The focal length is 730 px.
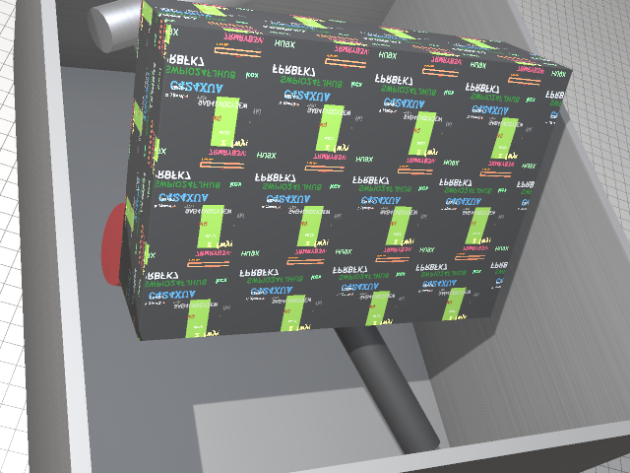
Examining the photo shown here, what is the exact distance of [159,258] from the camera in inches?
13.95

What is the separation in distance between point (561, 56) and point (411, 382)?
1.673 feet

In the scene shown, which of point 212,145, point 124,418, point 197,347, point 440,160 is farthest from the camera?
point 197,347

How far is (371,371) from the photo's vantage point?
1.515 ft

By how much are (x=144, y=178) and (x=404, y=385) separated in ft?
0.71

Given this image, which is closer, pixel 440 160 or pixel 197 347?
pixel 440 160

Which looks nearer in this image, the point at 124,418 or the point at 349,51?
the point at 349,51

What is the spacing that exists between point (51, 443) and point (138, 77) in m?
0.18

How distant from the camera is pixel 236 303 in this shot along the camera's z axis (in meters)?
0.38

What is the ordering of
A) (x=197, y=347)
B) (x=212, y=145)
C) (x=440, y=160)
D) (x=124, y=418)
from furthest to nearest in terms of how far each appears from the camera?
(x=197, y=347) > (x=124, y=418) > (x=440, y=160) > (x=212, y=145)

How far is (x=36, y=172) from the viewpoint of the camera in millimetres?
367

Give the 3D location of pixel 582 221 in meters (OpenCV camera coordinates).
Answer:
(0.156, -0.009, 0.427)

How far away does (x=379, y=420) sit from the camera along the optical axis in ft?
1.77

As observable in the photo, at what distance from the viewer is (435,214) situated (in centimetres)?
40.8

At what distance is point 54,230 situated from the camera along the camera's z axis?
0.29m

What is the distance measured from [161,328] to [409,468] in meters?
0.15

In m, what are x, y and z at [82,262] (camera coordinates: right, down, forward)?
(-0.164, 0.018, 0.516)

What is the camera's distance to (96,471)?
0.45 metres

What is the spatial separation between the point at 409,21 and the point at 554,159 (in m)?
0.21

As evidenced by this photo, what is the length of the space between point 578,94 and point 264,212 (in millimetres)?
613

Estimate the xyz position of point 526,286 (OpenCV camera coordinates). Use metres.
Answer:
(0.136, 0.032, 0.471)

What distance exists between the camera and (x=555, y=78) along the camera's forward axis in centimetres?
39.6

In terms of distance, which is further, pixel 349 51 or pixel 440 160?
pixel 440 160
